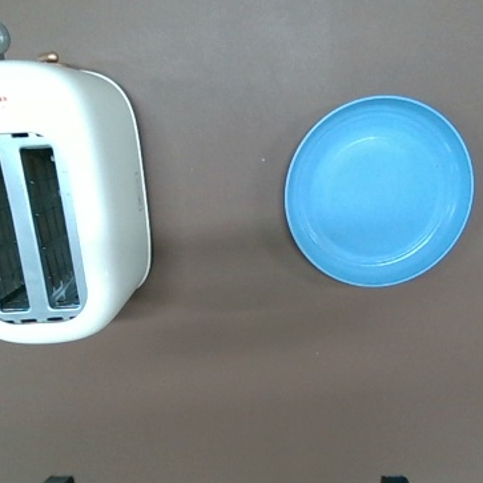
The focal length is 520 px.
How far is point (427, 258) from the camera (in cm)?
56.7
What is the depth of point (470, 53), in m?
0.52
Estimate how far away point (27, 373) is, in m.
0.62
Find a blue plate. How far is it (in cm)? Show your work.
Pixel: (381, 173)
Opposite edges: (379, 96), (379, 285)
Apparent span = 285 - 96 = 189 px
Real span ~ 19.8 cm
Distance = focal length * real span / apparent span = 520 * 19.8 / 189 = 54.5 cm
